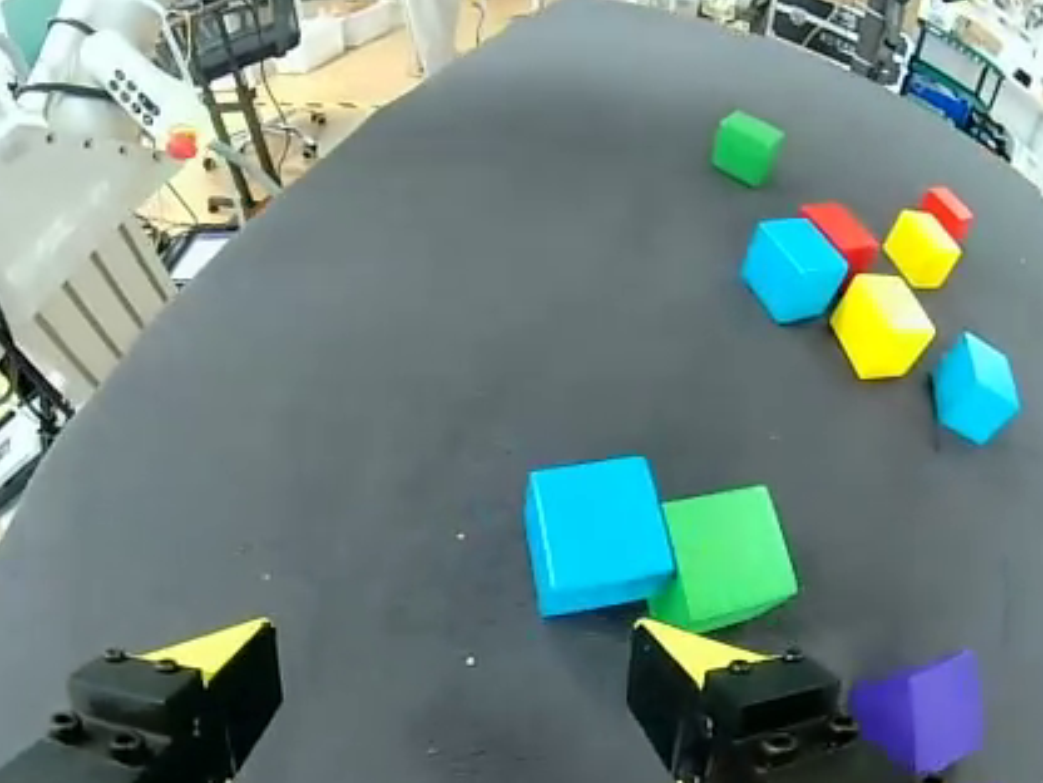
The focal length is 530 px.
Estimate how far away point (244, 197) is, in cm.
146.8
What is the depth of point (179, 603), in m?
0.14
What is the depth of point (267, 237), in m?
0.23
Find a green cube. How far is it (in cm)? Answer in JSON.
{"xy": [733, 560], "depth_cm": 10.9}
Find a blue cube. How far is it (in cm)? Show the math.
Pixel: (592, 515)
Opposite edges: (584, 464), (610, 605)
Apparent size = √((610 - 584)² + (605 - 464)²) = 143 px
Physical size ≈ 3.3 cm
Depth = focal length · physical size / apparent size = 530 · 3.3 / 143 = 12.2 cm
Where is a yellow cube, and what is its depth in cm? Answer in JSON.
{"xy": [883, 327], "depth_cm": 14.9}
